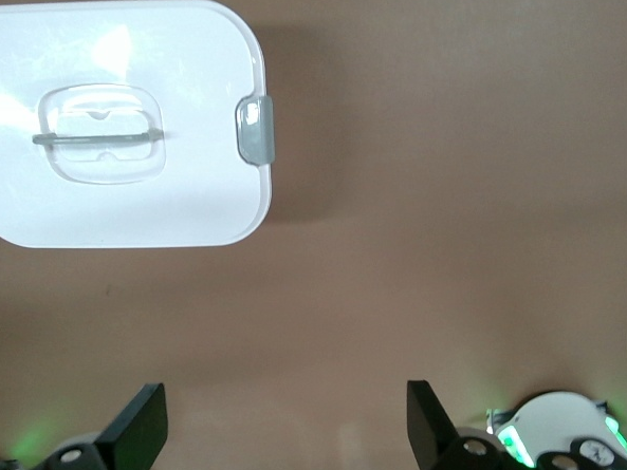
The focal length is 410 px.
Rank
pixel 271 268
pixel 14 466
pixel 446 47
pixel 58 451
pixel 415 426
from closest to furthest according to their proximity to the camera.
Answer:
pixel 58 451 < pixel 415 426 < pixel 446 47 < pixel 271 268 < pixel 14 466

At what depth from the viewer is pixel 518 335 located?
24.60 inches

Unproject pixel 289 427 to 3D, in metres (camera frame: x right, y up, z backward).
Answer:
(-0.042, -0.331, -0.695)

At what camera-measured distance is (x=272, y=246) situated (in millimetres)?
600

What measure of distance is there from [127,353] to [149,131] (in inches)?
16.48

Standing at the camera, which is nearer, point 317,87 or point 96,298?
point 317,87

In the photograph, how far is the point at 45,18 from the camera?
0.379 metres

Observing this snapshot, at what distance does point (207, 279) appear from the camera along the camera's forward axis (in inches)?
24.35

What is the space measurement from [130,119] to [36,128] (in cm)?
9.8

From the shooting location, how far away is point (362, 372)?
2.151ft

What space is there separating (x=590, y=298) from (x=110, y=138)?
0.672 m

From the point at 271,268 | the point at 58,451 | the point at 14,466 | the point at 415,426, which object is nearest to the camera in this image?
the point at 58,451

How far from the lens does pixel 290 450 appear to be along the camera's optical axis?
710 mm

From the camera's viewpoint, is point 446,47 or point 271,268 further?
point 271,268

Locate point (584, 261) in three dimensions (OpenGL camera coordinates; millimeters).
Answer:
(391, -38, -586)

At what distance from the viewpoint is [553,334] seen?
62.2cm

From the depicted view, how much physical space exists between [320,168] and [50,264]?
441mm

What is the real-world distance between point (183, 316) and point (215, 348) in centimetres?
7.3

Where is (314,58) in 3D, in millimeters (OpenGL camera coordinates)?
(1, 225, -523)

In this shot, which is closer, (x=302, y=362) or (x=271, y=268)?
(x=271, y=268)

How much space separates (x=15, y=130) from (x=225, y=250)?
0.289 metres

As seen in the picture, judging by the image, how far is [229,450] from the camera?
71.6 centimetres

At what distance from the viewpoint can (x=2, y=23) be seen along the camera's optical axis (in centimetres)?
38.1
